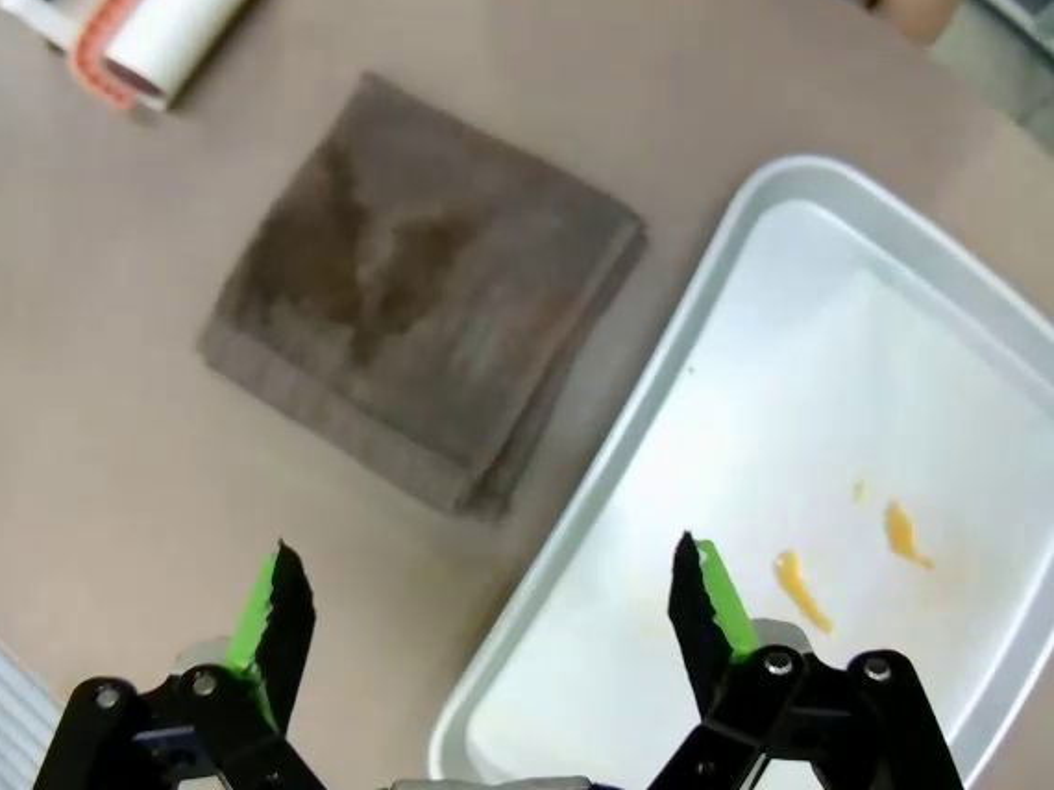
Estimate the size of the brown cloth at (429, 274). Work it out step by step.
Physical span ≈ 17.0 cm
Edge pixels: (342, 448), (499, 138)
Apparent span = √((499 − 342)² + (448 − 138)²) = 347 px
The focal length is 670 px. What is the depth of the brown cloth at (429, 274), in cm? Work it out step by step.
Distance = focal length × physical span ÷ apparent span = 670 × 17.0 ÷ 347 = 32.8 cm
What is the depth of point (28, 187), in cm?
40.5
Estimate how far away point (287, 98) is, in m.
0.352
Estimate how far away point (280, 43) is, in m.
0.358
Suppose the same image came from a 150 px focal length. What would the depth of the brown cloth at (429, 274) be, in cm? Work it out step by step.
Distance = focal length × physical span ÷ apparent span = 150 × 17.0 ÷ 347 = 7.3 cm
